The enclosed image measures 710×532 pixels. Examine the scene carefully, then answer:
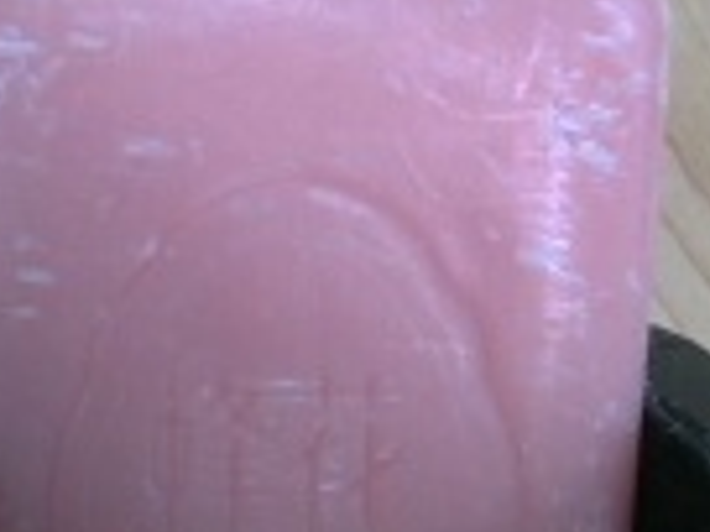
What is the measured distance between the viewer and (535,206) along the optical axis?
2.86 inches

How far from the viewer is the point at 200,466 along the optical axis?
0.071 metres

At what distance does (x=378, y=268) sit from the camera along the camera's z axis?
71 millimetres

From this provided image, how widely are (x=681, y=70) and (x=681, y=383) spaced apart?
9.8cm

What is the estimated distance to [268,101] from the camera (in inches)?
2.74

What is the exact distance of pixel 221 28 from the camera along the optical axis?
69mm

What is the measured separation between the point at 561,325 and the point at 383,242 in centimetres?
1.3

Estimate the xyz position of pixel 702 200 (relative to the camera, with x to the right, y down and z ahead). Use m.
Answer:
(0.049, -0.009, 0.173)

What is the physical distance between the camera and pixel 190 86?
2.72 inches

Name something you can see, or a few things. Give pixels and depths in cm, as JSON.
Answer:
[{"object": "pink soap bar", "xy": [284, 414], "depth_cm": 7.1}]

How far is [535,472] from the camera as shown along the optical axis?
0.075 metres

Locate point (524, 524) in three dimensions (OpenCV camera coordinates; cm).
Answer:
(1.1, 1.7, 7.6)

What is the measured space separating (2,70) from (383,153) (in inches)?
0.93

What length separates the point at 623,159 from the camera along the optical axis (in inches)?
2.91
